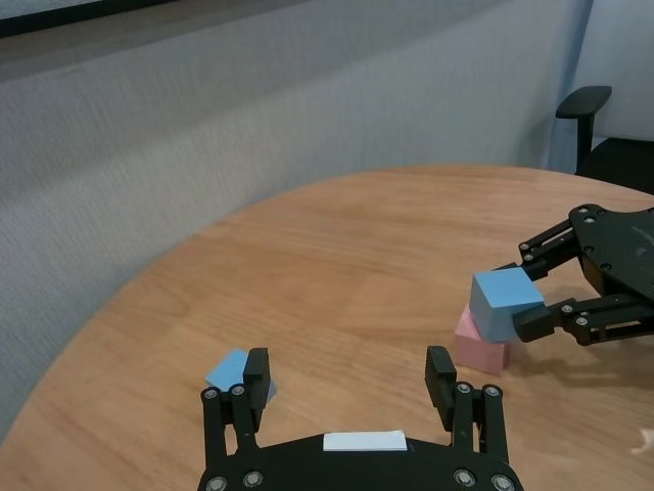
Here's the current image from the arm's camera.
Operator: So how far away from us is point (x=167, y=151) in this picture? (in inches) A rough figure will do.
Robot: The depth of point (x=167, y=151) is 17 inches.
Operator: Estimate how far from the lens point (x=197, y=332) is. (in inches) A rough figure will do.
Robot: Point (x=197, y=332) has a depth from the camera of 14 inches.
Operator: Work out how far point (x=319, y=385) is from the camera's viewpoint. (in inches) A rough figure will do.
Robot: Looking through the camera, point (x=319, y=385) is about 11 inches away.
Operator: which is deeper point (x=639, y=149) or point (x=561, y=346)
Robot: Of point (x=639, y=149) and point (x=561, y=346), the one sitting further away is point (x=639, y=149).
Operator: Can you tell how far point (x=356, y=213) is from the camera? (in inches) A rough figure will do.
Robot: The camera is separated from point (x=356, y=213) by 18 inches.
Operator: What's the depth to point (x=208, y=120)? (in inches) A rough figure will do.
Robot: The range from the camera to point (x=208, y=120) is 18 inches.
